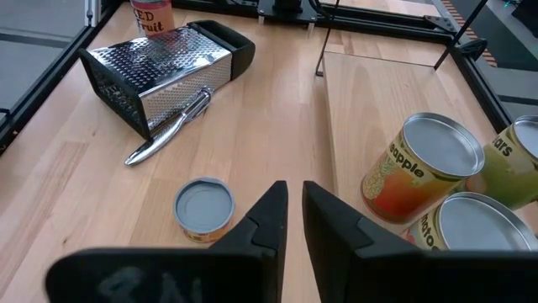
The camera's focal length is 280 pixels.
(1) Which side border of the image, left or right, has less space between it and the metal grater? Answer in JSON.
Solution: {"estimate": "left"}
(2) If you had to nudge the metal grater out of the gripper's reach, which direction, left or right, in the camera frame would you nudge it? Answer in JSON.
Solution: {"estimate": "left"}
